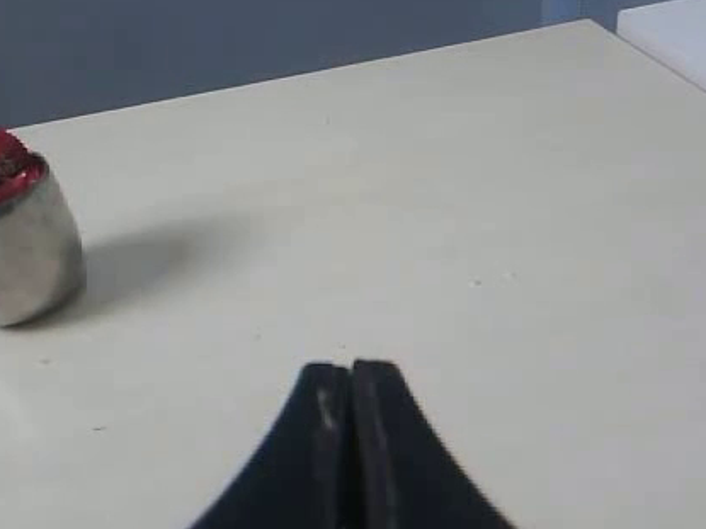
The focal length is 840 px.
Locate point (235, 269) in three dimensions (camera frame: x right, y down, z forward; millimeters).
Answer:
(-65, 3, 468)

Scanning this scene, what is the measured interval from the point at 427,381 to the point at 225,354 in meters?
0.101

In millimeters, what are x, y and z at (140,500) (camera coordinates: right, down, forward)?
(-86, 95, 350)

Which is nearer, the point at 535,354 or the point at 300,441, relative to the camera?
the point at 300,441

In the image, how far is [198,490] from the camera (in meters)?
0.350

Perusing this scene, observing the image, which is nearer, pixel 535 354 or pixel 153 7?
pixel 535 354

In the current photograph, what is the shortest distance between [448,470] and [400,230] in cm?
39.3

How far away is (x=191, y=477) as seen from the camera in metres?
0.356

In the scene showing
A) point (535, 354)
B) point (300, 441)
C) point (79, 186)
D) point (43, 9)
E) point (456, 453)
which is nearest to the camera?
point (300, 441)

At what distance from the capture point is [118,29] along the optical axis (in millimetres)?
856

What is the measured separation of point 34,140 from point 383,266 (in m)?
0.322

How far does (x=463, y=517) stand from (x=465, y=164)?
18.11 inches

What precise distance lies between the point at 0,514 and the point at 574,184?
342 millimetres

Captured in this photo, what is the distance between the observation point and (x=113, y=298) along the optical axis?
0.460m

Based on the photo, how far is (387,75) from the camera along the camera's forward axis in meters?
0.644

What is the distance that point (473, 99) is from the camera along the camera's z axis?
0.596 metres

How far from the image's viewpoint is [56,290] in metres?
0.439

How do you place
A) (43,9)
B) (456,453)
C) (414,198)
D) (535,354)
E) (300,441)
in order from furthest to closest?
(43,9)
(414,198)
(535,354)
(456,453)
(300,441)

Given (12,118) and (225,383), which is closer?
(225,383)

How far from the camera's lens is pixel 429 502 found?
82 millimetres

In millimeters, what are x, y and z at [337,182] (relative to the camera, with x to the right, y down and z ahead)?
(-10, -52, 527)

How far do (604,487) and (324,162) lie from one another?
0.958 feet

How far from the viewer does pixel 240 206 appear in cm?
51.9
